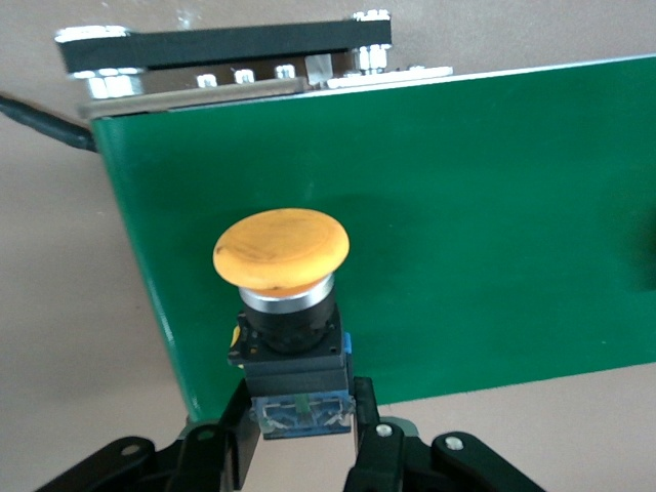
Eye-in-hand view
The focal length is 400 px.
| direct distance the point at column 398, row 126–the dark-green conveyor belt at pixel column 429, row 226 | 42 mm. |
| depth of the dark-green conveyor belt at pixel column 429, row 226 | 164 mm. |
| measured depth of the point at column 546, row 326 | 187 mm. |
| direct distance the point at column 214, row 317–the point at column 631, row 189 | 186 mm. |
